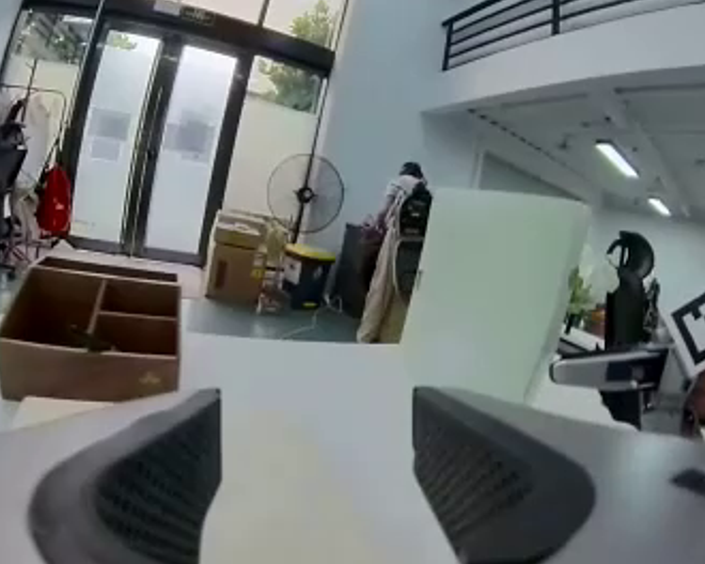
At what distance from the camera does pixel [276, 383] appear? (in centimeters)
It's 43.8 cm away.

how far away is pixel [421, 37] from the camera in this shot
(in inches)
Estimated at 126.8 in.

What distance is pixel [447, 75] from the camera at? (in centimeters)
It's roughly 316.2 cm from the lens.

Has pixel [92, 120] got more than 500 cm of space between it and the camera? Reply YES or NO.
NO

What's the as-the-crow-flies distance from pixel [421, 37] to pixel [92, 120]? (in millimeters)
Looks like 3853 mm.

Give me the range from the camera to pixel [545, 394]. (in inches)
It's roughly 22.2 in from the lens.

